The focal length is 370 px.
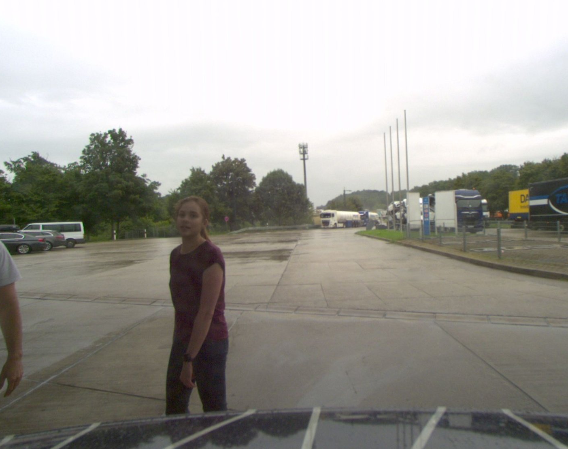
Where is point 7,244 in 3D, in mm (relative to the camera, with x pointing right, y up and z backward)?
(-16283, -1217, -23693)

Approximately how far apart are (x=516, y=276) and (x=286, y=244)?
16622 millimetres

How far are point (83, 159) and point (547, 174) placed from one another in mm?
62036

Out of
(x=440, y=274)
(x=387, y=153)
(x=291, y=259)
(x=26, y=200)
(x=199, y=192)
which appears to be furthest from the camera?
(x=199, y=192)

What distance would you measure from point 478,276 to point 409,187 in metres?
19.8

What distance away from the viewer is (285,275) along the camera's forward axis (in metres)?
11.2

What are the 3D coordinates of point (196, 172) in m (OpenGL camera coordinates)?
(-12.88, 7.98, -57.61)

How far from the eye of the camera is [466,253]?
13.0 m

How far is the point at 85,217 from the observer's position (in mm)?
46792

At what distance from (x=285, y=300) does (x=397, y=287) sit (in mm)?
2828

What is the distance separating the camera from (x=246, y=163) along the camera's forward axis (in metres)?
61.9

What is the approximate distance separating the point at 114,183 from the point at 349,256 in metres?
34.9

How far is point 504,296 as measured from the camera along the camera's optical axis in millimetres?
7046

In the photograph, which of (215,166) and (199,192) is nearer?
(199,192)

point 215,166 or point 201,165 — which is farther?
point 215,166

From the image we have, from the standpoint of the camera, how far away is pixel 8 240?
78.8ft

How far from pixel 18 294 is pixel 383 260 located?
11258 mm

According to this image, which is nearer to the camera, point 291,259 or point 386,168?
point 291,259

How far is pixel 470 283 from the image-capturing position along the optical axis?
342 inches

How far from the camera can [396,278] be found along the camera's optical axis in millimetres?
9713

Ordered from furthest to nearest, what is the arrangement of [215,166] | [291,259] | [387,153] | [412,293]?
[215,166], [387,153], [291,259], [412,293]

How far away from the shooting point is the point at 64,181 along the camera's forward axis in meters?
45.0

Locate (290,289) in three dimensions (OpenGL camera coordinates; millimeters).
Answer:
(189, -1564, -8894)
